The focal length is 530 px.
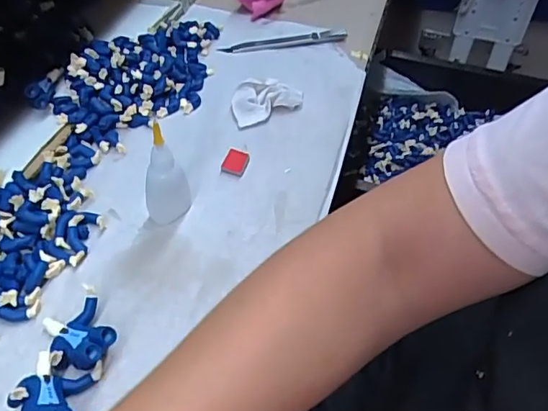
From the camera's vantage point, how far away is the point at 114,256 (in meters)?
0.375

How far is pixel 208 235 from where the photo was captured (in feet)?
1.276

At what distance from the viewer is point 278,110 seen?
1.573 ft

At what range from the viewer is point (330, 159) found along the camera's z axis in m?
0.438

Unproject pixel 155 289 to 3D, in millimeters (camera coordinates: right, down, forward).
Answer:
(-82, 58, 363)

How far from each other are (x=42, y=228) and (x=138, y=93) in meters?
0.162

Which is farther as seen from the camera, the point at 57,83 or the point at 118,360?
the point at 57,83

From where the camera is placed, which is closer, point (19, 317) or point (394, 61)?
point (19, 317)

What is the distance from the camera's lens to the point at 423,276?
270 millimetres

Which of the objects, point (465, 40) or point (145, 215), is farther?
point (465, 40)

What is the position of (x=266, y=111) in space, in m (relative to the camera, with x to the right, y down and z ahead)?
(-0.007, -0.086, 0.477)

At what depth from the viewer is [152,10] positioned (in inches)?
22.91

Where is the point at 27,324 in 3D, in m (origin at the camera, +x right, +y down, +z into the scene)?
(-0.160, 0.077, 0.338)

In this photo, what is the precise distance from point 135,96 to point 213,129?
0.079m

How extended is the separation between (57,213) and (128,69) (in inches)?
6.55

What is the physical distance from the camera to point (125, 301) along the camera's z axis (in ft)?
1.162

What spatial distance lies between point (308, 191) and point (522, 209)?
198 mm

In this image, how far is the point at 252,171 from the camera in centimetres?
43.0

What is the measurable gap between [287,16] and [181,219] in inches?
12.51

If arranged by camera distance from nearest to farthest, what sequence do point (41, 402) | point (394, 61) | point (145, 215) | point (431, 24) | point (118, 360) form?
point (41, 402), point (118, 360), point (145, 215), point (394, 61), point (431, 24)

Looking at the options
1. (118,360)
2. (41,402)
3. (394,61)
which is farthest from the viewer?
(394,61)

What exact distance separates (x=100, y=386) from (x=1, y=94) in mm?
268

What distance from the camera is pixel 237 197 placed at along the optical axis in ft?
1.365
